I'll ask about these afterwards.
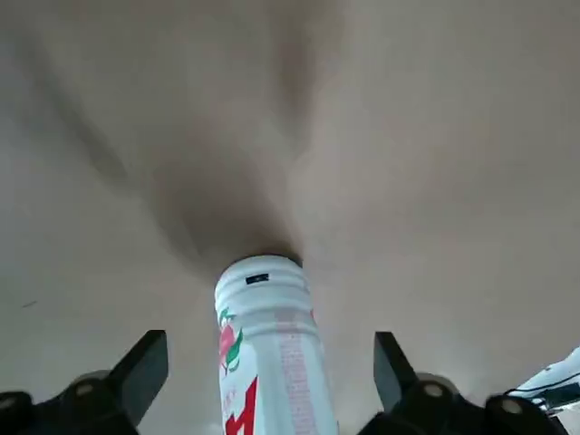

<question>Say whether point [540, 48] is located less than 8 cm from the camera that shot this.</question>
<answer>no</answer>
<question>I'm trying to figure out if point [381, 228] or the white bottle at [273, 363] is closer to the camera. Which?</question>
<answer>It's the white bottle at [273, 363].</answer>
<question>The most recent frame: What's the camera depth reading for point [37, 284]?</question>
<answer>That's 21.4 cm.</answer>
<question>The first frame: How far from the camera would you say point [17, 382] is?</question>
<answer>Around 30.3 cm.</answer>
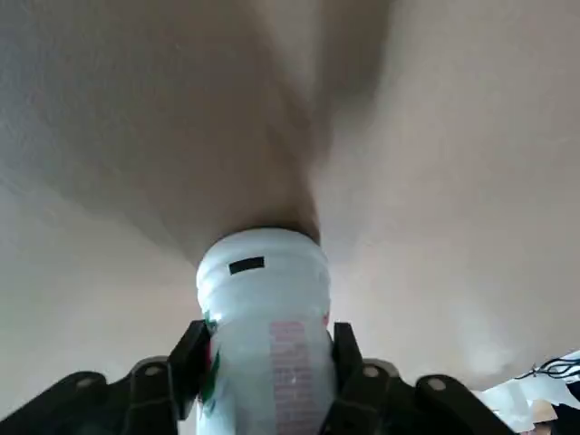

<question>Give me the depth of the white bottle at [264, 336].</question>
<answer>12.5 cm, roughly.</answer>
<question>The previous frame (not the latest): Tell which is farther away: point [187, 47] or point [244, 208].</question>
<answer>That's point [244, 208].</answer>
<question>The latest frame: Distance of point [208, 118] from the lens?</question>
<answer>It's 10.2 cm away.</answer>
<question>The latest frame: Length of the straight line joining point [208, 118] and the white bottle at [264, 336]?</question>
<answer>7.6 cm or so.</answer>
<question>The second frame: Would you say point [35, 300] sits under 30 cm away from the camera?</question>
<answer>yes</answer>
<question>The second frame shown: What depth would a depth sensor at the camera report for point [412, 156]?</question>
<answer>12.8 cm.</answer>
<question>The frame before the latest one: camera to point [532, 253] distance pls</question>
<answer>Looks like 29.8 cm.</answer>
